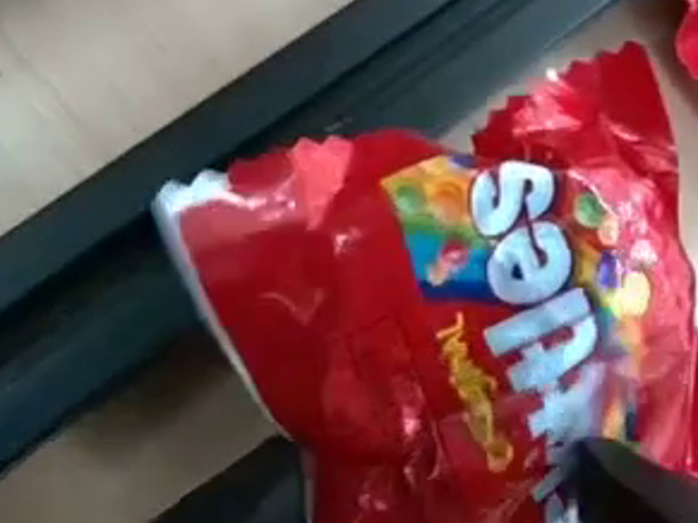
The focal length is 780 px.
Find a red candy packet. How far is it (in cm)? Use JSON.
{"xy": [442, 361], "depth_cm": 8.6}
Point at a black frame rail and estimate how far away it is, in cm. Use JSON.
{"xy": [37, 361], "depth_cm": 8.5}
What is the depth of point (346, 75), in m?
0.101
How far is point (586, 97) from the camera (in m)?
0.099
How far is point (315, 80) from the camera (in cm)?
9.5
